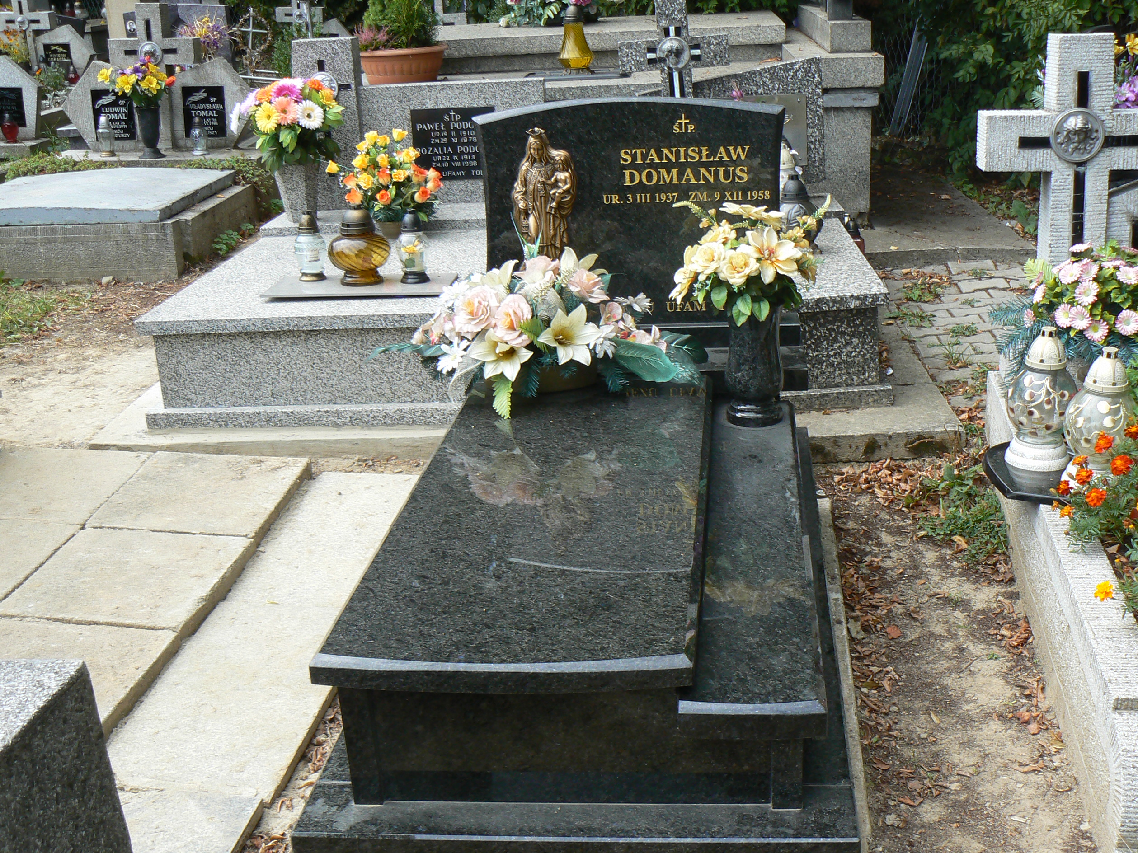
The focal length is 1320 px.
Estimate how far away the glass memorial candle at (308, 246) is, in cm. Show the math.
Edge pixels: (306, 211), (311, 281)
True size ≈ 24.7 cm
Size in the image = √((311 − 306)² + (281 − 211)²) = 70 px
Depth = focal length × true size ÷ size in the image = 1320 × 24.7 ÷ 70 = 465.8 cm
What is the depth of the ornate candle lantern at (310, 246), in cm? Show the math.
Edge pixels: (305, 211), (311, 281)
True size ≈ 24.7 cm
Size in the image = √((311 − 305)² + (281 − 211)²) = 70 px
Depth = focal length × true size ÷ size in the image = 1320 × 24.7 ÷ 70 = 465.8 cm
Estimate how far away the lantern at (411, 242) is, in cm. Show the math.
Edge pixels: (409, 209), (417, 284)
True size ≈ 27.1 cm
Size in the image = √((417 − 409)² + (284 − 209)²) = 75 px
Depth = focal length × true size ÷ size in the image = 1320 × 27.1 ÷ 75 = 477.0 cm
